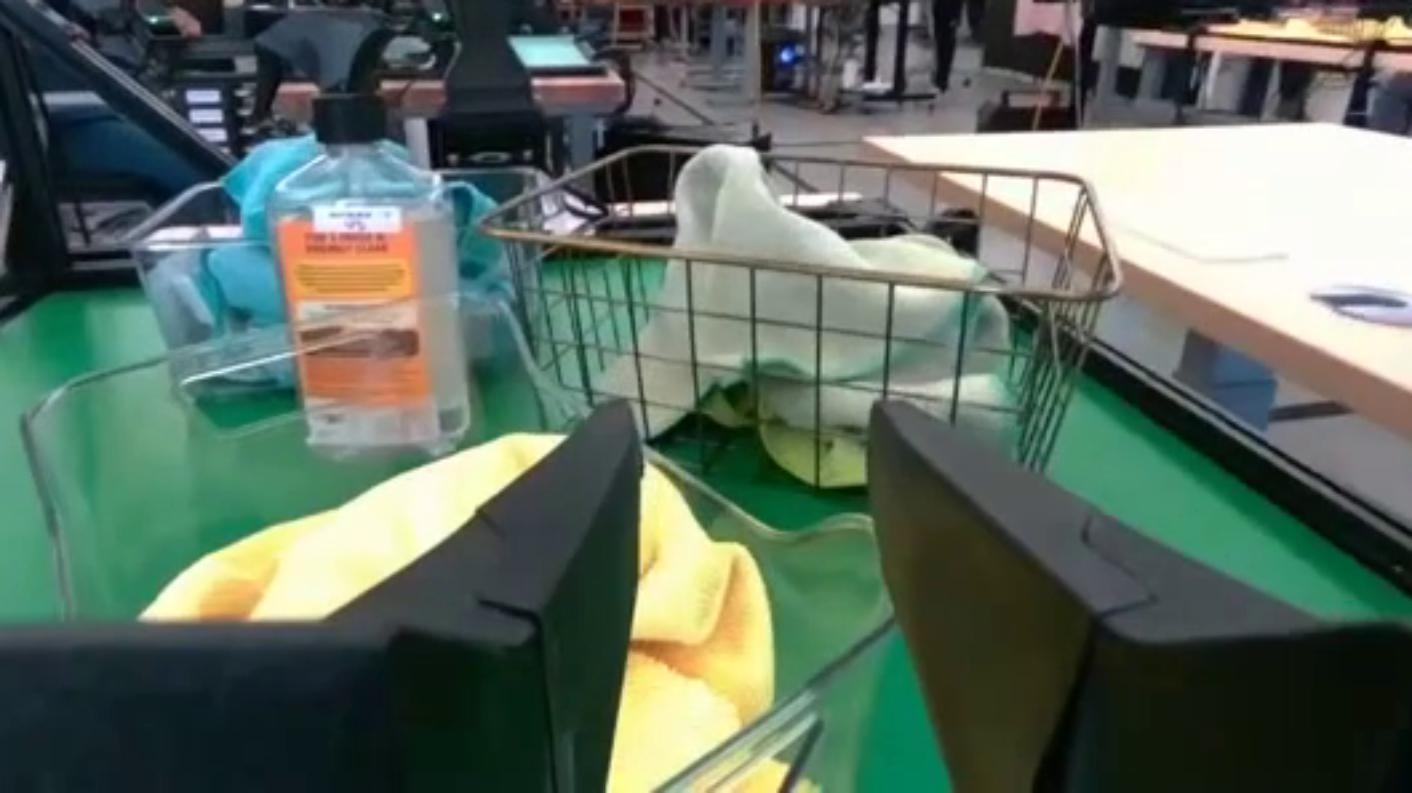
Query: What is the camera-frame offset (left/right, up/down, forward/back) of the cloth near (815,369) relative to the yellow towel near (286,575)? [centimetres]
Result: 15.5 centimeters right, 3.7 centimeters up, 17.4 centimeters forward
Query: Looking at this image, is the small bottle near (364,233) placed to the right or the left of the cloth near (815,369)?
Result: left
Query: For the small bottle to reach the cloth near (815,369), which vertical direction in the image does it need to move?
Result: down
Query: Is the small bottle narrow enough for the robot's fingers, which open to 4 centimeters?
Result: no
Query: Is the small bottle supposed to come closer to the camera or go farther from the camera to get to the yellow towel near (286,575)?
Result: closer
